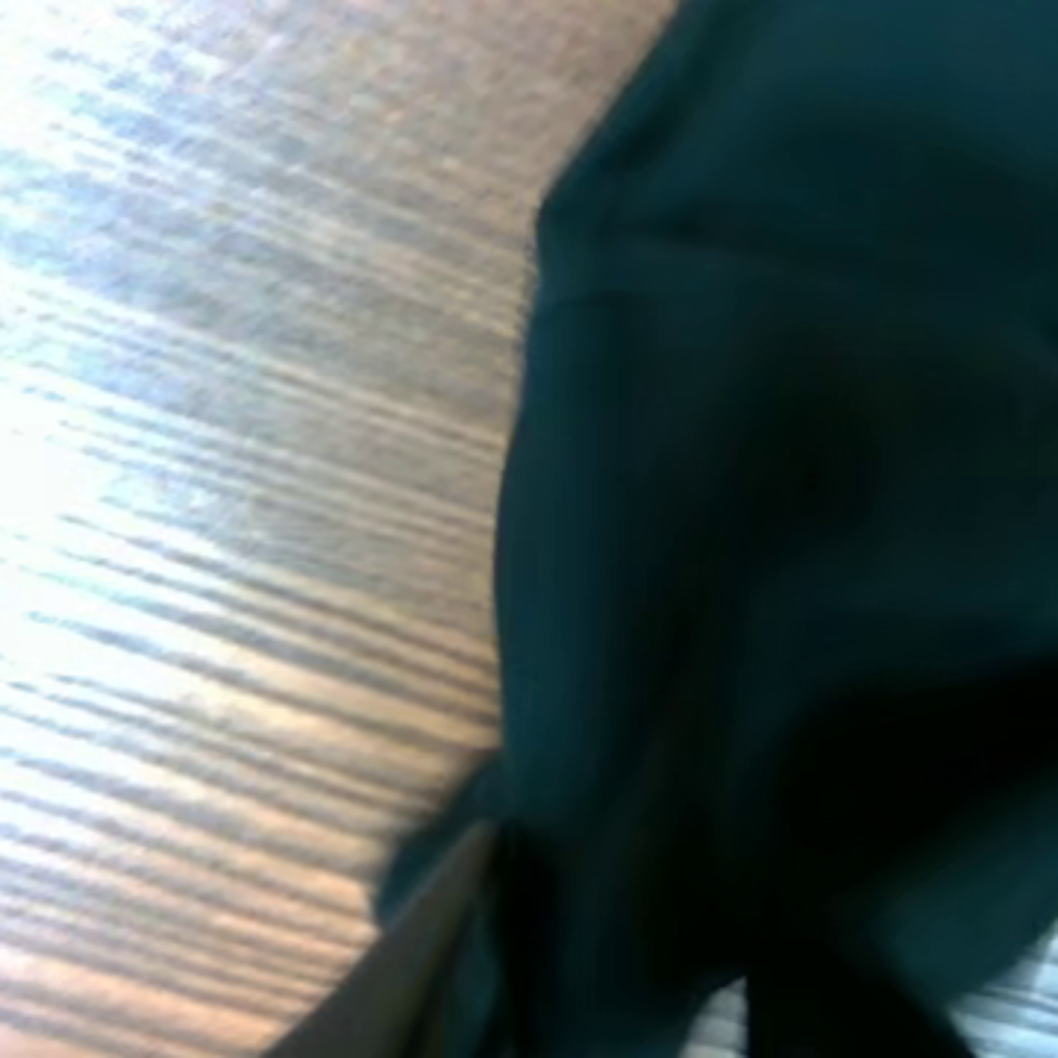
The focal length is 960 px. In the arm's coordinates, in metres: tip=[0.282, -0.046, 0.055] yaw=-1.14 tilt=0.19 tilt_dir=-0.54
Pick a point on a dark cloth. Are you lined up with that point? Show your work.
Dark cloth: at (1033, 556)
Spot straight below the gripper: (568, 605)
Error right in the picture ≈ 0.083 m
Error up in the picture ≈ 0.003 m
Picture right, in the arm's axes = (cos(yaw), sin(yaw)) = (cos(-1.14), sin(-1.14)) = (0.418, -0.909)
Picture up, in the arm's axes = (-sin(yaw), cos(yaw)) = (0.909, 0.418)
Move = error right × picture right + error up × picture up = 0.083 × (0.418, -0.909) + 0.003 × (0.909, 0.418) = (0.037, -0.074) m
Goal = tip + move = (0.282, -0.046) + (0.037, -0.074) = (0.319, -0.120) m
Length of the move = √(0.037² + (-0.074)²) = 0.083 m
Lined up (within 0.02 m)? 0.083 ≥ 0.02, so no
